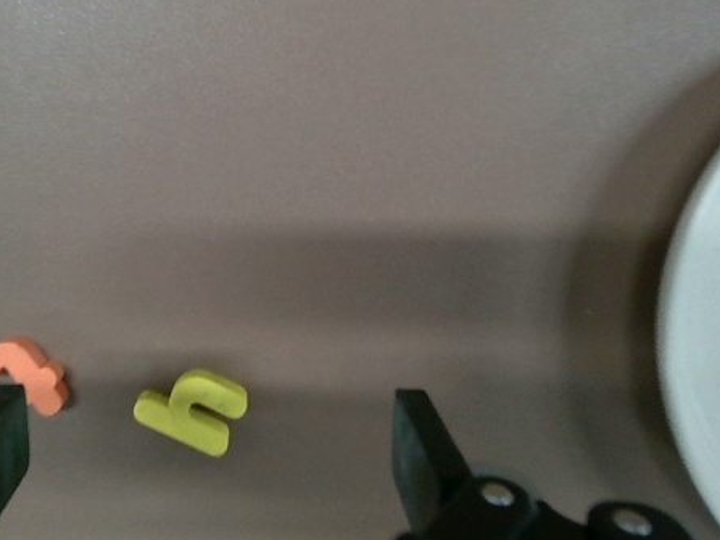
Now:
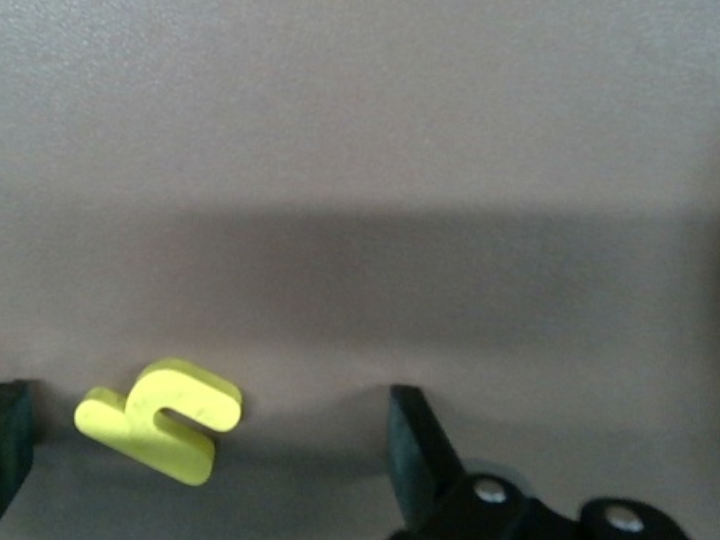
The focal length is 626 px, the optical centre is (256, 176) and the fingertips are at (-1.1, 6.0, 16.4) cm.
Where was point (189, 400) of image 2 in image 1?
[212, 397]
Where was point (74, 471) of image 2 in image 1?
[133, 449]
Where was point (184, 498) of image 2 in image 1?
[211, 465]
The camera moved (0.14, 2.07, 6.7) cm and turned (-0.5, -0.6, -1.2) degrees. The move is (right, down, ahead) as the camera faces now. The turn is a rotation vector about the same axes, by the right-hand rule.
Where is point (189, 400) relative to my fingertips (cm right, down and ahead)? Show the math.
Same point in image 1: (212, 397)
Lens distortion: small
With the camera's turn undone = (212, 397) rotated by (0.5, 0.6, 1.2) degrees = (214, 390)
Parallax in x = 214 - 189 = 25 px
Pixels from centre = 214 - 256 = -42 px
Depth = (focal length × move right - pixels from centre × move ahead) / parallax = (626 × 0.14 - (-42) × 6.7) / 25 = (87.64 - (-281.4)) / 25 = 369.04 / 25 = 14.8 cm
Right of the camera = (x - centre x) × depth / focal length = (189 - 256) × 14.8 / 626 = -1.6 cm
Down from the camera = (y - centre y) × depth / focal length = (400 - 176) × 14.8 / 626 = 5.3 cm
From the fingertips = (right, down, depth) - fingertips = (-1.6, 5.3, 14.8) - (-1.1, 6.0, 16.4) = (-0.5, -0.7, -1.6) cm
Would closing now pinch that exact spot? yes
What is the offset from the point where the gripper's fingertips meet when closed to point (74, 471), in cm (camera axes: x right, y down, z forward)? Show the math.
Same point in image 1: (133, 449)
Lens distortion: small
With the camera's turn undone = (133, 449) rotated by (0.5, 0.6, 1.2) degrees = (135, 439)
Parallax in x = 135 - 74 = 61 px
Pixels from centre = 135 - 256 = -121 px
Depth = (focal length × move right - pixels from centre × move ahead) / parallax = (626 × 0.14 - (-121) × 6.7) / 61 = (87.64 - (-810.7)) / 61 = 898.34 / 61 = 14.7 cm
Right of the camera = (x - centre x) × depth / focal length = (74 - 256) × 14.7 / 626 = -4.3 cm
Down from the camera = (y - centre y) × depth / focal length = (471 - 176) × 14.7 / 626 = 6.9 cm
From the fingertips = (right, down, depth) - fingertips = (-4.3, 6.9, 14.7) - (-1.1, 6.0, 16.4) = (-3.2, 0.9, -1.7) cm
Would closing now pinch that exact spot? maybe
